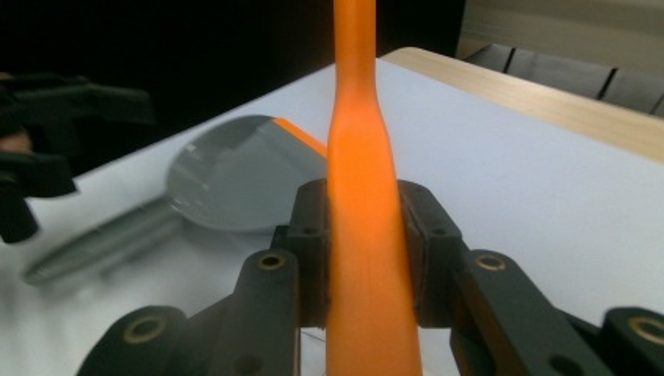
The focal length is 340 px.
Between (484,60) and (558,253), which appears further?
(484,60)

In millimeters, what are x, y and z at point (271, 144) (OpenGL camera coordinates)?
(-63, 45, -358)

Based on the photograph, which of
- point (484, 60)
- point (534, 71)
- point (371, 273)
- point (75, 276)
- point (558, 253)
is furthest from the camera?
point (484, 60)

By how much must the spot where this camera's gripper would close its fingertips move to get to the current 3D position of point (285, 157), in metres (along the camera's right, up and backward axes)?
(-0.054, 0.036, -0.228)

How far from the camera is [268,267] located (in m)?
0.069

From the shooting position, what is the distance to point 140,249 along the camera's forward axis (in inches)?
11.06

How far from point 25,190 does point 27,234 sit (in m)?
0.109

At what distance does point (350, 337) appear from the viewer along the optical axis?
0.072 meters

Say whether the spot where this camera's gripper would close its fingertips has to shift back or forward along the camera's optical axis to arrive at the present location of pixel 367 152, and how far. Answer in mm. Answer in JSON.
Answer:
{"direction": "back", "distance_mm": 23}

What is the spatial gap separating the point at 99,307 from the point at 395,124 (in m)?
0.305

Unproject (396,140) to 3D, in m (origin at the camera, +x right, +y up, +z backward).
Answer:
(0.066, 0.047, -0.341)

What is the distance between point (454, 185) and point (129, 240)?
0.845ft

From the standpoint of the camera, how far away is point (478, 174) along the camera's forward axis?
0.290 m

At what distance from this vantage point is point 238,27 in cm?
67.4

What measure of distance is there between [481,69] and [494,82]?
0.040 metres

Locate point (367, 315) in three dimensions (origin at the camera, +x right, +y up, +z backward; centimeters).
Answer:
(0.8, -2.8, -7.4)

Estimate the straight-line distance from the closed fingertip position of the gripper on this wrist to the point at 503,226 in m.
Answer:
0.181

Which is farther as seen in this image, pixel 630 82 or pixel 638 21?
pixel 630 82

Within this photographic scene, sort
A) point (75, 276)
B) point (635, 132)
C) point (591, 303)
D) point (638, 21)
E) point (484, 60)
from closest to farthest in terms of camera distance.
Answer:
point (591, 303)
point (75, 276)
point (635, 132)
point (638, 21)
point (484, 60)

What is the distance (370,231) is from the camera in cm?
8.4

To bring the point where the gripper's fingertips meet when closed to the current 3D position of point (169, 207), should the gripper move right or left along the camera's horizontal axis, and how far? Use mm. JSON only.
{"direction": "left", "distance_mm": 133}

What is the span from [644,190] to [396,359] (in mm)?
289

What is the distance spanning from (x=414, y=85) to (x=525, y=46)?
1217 mm

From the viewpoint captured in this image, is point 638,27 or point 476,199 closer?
point 476,199

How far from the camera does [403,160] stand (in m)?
0.318

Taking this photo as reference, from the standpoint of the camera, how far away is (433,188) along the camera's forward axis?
0.285 metres

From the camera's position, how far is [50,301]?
0.255 m
